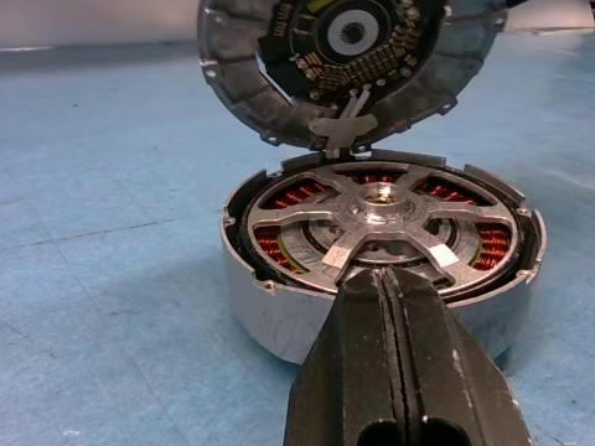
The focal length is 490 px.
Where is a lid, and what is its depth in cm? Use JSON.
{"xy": [345, 30], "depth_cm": 13.0}
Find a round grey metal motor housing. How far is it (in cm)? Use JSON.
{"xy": [279, 309], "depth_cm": 11.0}
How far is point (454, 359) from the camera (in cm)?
7.0
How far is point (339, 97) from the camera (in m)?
0.146
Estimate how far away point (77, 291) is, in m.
0.153
